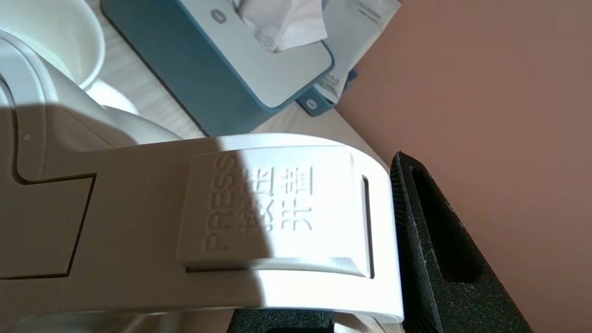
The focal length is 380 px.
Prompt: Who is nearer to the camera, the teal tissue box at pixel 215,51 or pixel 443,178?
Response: teal tissue box at pixel 215,51

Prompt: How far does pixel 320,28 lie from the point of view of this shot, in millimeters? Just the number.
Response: 366

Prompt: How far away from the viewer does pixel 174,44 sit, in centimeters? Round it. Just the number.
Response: 33

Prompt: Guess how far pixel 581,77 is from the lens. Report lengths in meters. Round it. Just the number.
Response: 0.36

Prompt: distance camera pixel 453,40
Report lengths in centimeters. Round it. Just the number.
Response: 39

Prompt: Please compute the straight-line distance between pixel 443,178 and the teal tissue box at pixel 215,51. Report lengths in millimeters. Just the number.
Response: 361

